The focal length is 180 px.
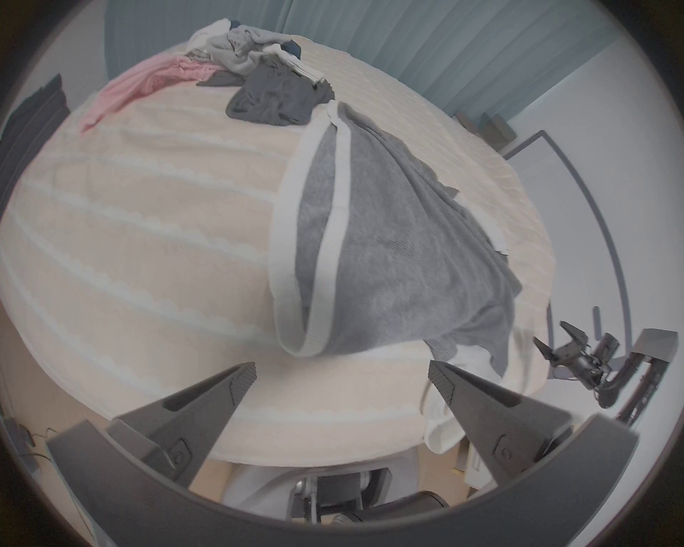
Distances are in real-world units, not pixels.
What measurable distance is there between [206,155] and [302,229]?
0.561 ft

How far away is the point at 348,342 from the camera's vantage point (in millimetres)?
185

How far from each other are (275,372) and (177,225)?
181 millimetres

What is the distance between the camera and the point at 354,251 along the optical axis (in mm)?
211

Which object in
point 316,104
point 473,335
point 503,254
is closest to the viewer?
point 473,335

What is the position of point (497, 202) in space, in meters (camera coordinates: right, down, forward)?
(0.560, -0.255, 0.512)

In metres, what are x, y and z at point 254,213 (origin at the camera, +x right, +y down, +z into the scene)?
(-0.096, -0.066, 0.189)

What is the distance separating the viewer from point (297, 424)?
0.486 feet

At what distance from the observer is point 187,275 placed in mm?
144

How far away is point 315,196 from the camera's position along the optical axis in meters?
0.219

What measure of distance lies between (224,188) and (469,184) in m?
0.638

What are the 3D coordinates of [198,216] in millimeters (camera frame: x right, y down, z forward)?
(-153, -61, 163)

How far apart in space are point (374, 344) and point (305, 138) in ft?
1.023

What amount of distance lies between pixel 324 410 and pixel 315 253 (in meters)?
0.166

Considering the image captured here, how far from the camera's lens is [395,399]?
0.633ft

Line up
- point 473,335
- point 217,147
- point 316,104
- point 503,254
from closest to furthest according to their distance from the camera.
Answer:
point 217,147 → point 473,335 → point 316,104 → point 503,254

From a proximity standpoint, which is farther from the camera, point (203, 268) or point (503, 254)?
point (503, 254)

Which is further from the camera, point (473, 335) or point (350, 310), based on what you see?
point (473, 335)

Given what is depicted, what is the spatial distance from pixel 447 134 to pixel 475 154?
0.785 ft

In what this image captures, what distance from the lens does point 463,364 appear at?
21.9 centimetres

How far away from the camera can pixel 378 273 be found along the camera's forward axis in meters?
0.215

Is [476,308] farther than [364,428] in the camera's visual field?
Yes

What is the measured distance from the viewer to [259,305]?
165mm
